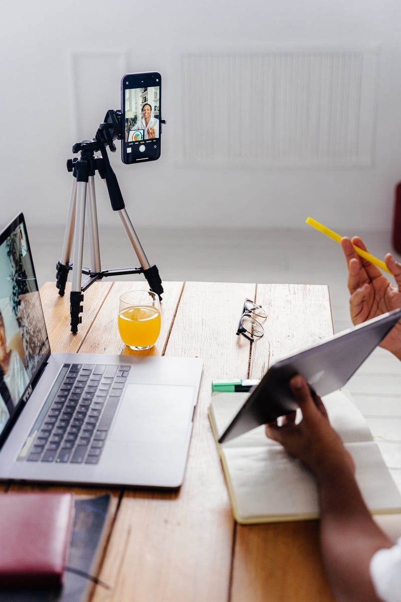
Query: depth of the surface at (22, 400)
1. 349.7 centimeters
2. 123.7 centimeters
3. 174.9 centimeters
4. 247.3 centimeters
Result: 2
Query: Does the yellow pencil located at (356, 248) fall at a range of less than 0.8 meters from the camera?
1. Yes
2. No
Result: 2
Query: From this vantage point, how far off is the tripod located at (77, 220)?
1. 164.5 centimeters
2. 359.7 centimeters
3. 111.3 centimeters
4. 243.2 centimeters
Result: 1
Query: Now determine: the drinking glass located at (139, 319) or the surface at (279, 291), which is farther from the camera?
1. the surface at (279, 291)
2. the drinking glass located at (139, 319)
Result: 1
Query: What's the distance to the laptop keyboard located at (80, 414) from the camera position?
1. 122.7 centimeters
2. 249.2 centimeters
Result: 1
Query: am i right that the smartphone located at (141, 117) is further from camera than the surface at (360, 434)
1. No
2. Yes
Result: 2
